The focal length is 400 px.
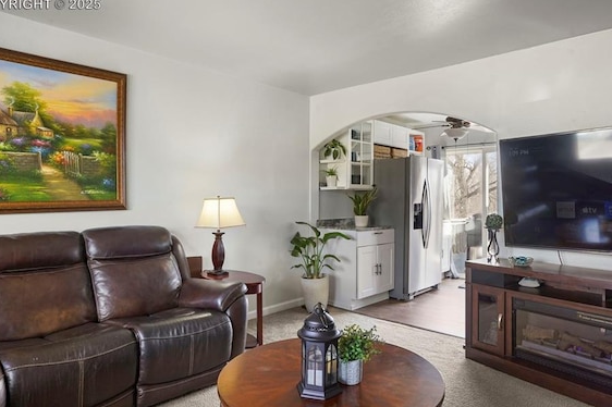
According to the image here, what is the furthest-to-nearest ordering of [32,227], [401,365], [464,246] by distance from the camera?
[464,246], [32,227], [401,365]

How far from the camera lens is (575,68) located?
292 cm

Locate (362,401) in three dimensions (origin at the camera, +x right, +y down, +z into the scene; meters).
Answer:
(0.22, 0.76, 1.55)

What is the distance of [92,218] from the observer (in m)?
3.11

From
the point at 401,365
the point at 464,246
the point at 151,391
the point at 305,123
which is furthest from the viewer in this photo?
the point at 464,246

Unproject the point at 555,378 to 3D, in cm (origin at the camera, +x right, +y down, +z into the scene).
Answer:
(164, 115, 259)

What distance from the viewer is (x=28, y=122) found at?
9.11 feet

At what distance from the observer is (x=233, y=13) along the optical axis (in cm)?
260

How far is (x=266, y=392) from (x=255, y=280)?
65.8 inches

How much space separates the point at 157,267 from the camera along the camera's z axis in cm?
296

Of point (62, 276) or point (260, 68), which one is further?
point (260, 68)

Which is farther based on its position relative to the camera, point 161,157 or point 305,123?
point 305,123

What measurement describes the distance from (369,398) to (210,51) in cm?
289

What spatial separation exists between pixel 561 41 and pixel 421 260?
2.93m

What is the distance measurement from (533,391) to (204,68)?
12.1ft

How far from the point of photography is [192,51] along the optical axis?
132 inches

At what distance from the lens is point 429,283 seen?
208 inches

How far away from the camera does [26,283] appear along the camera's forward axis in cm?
243

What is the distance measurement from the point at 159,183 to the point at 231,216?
2.28 feet

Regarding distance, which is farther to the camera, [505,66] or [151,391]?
[505,66]

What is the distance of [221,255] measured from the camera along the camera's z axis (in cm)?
343

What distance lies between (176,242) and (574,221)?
295 cm

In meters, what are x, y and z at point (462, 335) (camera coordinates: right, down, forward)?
(1.43, 1.21, 3.64)
